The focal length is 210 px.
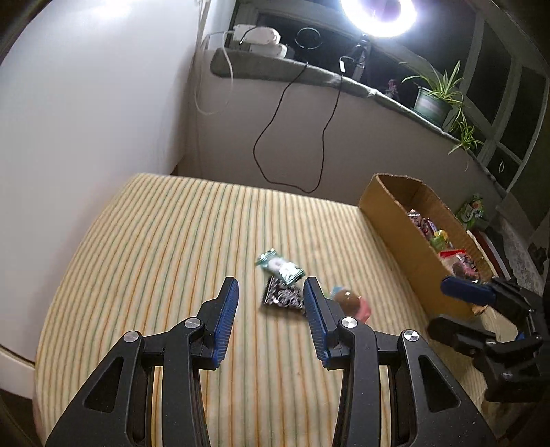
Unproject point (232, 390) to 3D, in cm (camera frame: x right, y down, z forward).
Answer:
(-2.8, 11.7, 11.9)

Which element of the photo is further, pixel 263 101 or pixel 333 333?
pixel 263 101

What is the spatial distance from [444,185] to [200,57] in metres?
0.958

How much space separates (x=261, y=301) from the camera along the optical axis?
0.591 feet

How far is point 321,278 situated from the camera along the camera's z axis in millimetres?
213

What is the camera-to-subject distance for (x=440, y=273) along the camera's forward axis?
0.603 ft

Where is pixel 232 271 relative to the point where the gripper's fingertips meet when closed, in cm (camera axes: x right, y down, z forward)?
(-3.6, 0.5, 6.4)

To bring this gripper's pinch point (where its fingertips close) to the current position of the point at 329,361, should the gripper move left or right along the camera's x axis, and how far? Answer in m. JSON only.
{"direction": "right", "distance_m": 0.021}

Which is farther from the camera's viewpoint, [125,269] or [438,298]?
[438,298]

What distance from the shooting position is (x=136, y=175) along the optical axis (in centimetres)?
25.8

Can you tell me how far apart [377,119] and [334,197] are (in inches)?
11.78

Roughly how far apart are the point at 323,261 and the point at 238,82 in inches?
18.54

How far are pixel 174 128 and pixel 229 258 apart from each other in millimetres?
399

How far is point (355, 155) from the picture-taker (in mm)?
576

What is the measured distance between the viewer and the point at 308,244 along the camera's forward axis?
242 mm

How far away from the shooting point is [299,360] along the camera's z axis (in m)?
0.147

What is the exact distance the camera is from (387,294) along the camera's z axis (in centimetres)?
21.4

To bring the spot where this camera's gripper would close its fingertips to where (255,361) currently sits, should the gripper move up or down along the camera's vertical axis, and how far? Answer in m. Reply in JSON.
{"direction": "down", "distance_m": 0.068}

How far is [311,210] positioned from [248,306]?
0.165m

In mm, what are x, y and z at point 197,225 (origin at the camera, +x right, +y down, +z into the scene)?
(-82, -4, 223)

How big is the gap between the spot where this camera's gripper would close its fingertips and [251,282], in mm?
66

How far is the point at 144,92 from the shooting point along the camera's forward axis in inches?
9.72

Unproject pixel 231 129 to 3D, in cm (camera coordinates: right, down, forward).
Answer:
(-10.8, -26.4, 51.2)

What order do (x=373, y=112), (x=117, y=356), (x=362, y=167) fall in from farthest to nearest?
(x=362, y=167) → (x=373, y=112) → (x=117, y=356)

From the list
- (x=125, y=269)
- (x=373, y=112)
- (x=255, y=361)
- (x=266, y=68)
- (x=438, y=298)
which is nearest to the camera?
(x=255, y=361)

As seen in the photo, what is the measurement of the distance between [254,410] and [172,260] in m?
0.150

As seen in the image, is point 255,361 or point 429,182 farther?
point 429,182
